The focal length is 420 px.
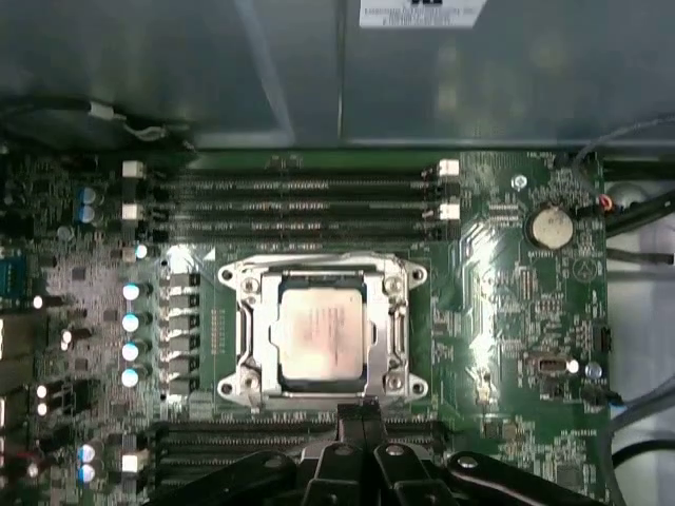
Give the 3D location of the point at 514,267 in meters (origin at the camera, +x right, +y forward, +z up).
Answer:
(0.089, 0.209, -0.005)

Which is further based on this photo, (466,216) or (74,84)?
(466,216)

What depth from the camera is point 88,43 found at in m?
0.121

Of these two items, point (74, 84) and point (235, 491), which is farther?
point (74, 84)

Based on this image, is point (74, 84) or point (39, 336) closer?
point (74, 84)

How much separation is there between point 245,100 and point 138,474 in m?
0.171

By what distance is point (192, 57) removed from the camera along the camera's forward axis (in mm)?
128

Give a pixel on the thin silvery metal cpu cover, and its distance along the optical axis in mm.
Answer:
(399, 330), 200 mm

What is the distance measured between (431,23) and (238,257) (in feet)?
0.452

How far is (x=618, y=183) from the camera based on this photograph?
0.227 metres

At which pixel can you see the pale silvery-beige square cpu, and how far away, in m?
(320, 332), 0.198 m

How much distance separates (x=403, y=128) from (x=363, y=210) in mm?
43

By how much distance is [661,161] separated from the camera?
22.6 centimetres

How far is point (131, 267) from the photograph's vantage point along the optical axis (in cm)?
20.7

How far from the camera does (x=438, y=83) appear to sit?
0.470ft

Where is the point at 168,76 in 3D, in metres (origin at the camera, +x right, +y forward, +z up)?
(-0.057, 0.141, 0.062)

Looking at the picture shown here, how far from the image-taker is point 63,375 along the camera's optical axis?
20.5 centimetres

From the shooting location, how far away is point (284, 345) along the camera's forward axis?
0.653 ft

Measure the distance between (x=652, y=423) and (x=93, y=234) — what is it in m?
0.305
